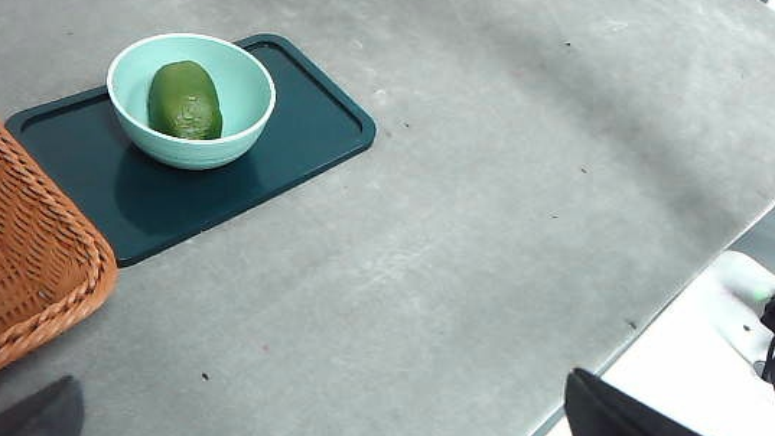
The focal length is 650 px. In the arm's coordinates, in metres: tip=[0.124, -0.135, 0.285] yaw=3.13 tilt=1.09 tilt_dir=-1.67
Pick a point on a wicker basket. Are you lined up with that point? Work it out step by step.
Wicker basket: at (3, 267)
Going straight down, the gripper lands: below the image
Offset right in the image ≈ -0.168 m
Offset up in the image ≈ 0.200 m
Image right, in the arm's axes = (cos(yaw), sin(yaw)) = (cos(3.13), sin(3.13)) = (-1.000, 0.012)
Image up, in the arm's axes = (-sin(yaw), cos(yaw)) = (-0.012, -1.000)
Move = offset right × image right + offset up × image up = -0.168 × (-1.000, 0.012) + 0.200 × (-0.012, -1.000) = (0.166, -0.202) m
New position = tip + move = (0.124, -0.135) + (0.166, -0.202) = (0.290, -0.337) m
Distance to move = √(0.166² + (-0.202)²) = 0.261 m
Lined up (within 0.02 m)? 0.261 ≥ 0.02, so no
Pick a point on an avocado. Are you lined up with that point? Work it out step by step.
Avocado: at (182, 103)
Going straight down, the gripper lands: below the image
Offset right in the image ≈ -0.075 m
Offset up in the image ≈ 0.330 m
Image right, in the arm's axes = (cos(yaw), sin(yaw)) = (cos(3.13), sin(3.13)) = (-1.000, 0.012)
Image up, in the arm's axes = (-sin(yaw), cos(yaw)) = (-0.012, -1.000)
Move = offset right × image right + offset up × image up = -0.075 × (-1.000, 0.012) + 0.330 × (-0.012, -1.000) = (0.071, -0.331) m
New position = tip + move = (0.124, -0.135) + (0.071, -0.331) = (0.195, -0.466) m
Distance to move = √(0.071² + (-0.331)²) = 0.339 m
Lined up (within 0.02 m)? 0.339 ≥ 0.02, so no
